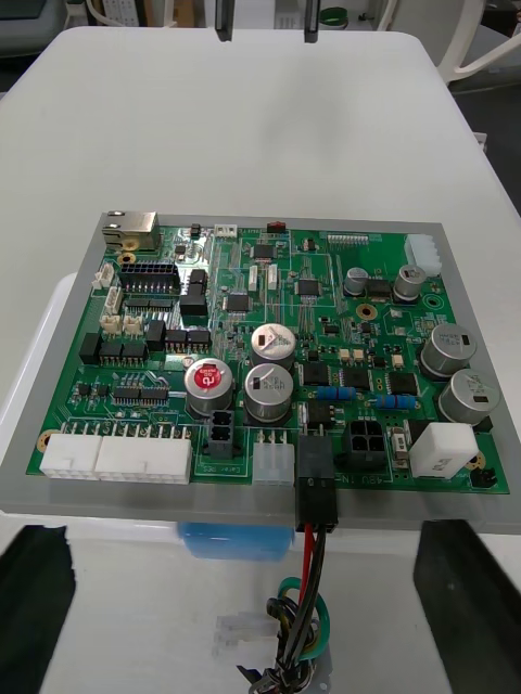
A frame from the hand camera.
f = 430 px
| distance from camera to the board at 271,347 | 6.5 inches |
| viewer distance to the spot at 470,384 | 6.1 inches |
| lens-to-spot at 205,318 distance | 7.7 inches |
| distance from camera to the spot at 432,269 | 8.2 inches |
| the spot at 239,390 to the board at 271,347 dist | 0.9 inches |
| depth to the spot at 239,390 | 6.8 inches |
